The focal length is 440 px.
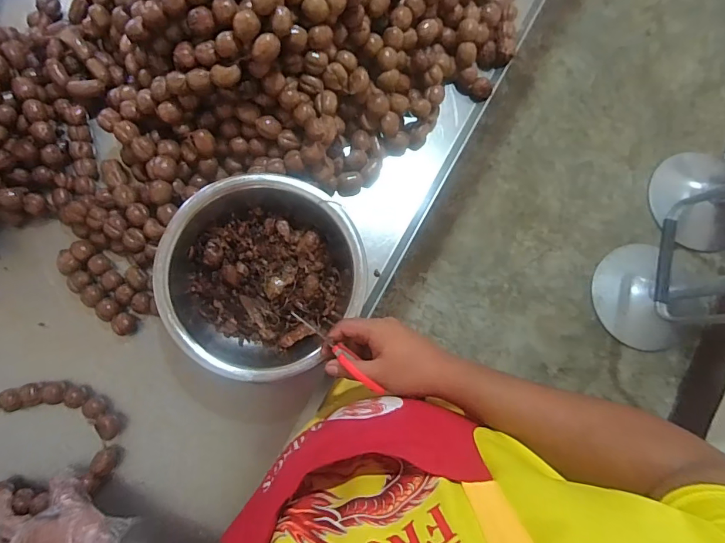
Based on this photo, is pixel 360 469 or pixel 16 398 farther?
pixel 16 398

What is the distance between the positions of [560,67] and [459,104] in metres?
1.17

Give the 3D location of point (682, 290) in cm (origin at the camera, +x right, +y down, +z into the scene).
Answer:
(102.0, 6.1, 153.2)

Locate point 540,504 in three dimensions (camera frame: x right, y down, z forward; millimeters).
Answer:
(113, 150, 296)

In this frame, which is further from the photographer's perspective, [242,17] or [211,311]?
[211,311]

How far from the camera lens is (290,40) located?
591 mm

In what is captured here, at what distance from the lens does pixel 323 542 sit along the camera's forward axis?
332mm

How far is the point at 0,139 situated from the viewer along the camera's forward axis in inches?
23.88

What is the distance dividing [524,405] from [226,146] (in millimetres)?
544

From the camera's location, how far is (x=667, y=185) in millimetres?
1733

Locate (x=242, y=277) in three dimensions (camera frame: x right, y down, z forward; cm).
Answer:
(-18.7, 0.9, 65.8)

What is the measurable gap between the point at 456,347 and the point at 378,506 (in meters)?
1.21

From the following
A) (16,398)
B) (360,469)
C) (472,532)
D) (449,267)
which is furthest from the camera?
(449,267)

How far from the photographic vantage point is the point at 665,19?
1.84m

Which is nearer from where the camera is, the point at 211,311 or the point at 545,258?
the point at 211,311

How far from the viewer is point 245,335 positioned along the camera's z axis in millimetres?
666

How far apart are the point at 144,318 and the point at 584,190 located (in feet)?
5.09

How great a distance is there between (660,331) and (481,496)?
61.75 inches

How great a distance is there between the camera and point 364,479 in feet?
1.22

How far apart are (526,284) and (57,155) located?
4.662ft

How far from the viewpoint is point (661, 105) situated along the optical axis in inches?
71.66

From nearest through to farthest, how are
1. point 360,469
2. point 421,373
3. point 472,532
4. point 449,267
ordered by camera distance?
1. point 472,532
2. point 360,469
3. point 421,373
4. point 449,267

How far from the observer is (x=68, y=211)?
61.4 centimetres
